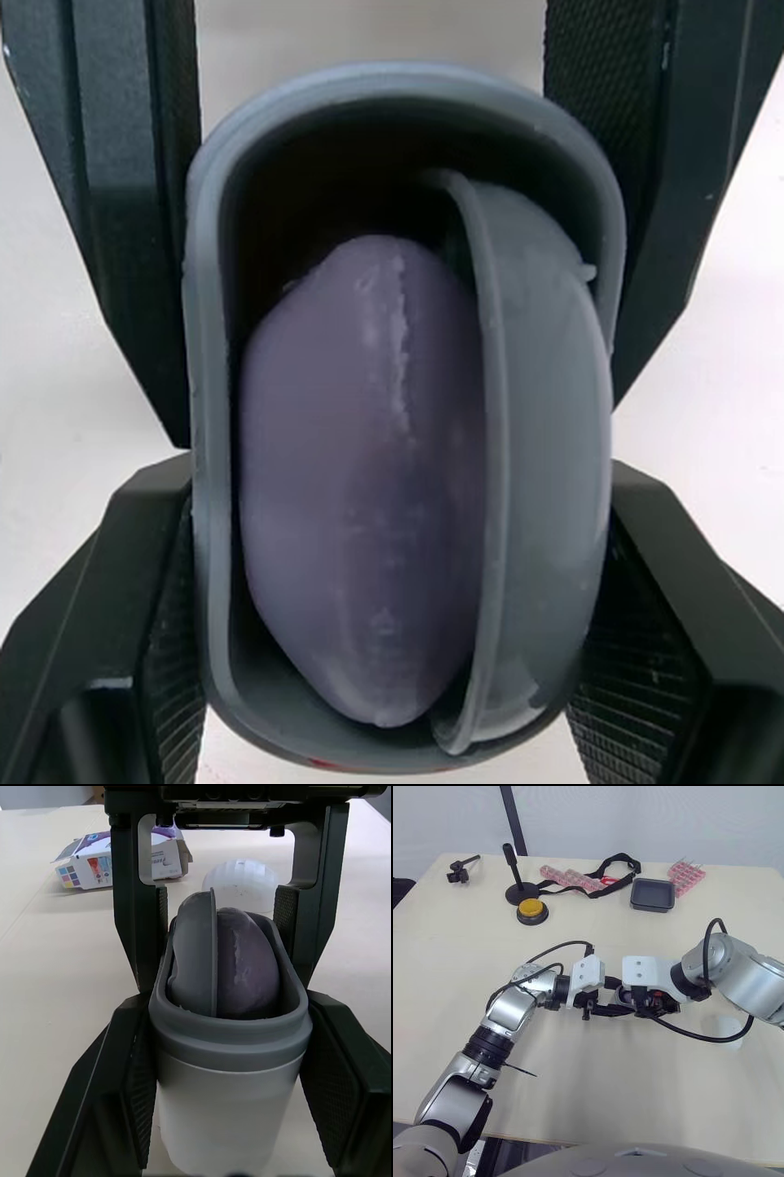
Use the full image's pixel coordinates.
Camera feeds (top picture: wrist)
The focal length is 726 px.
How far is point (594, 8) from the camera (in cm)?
7.3
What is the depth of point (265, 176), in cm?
6.7
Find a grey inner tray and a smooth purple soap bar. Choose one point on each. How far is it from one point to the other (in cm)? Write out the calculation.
Grey inner tray: at (529, 449), depth: about 5.5 cm
Smooth purple soap bar: at (345, 505), depth: about 5.7 cm
Offset across the image: about 1.5 cm
Depth offset = 5.7 - 5.5 = 0.2 cm
Straight-line distance = sqrt(offset across the image^2 + depth offset^2) = sqrt(1.5^2 + 0.2^2) = 1.5 cm
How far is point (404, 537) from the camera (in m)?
0.057
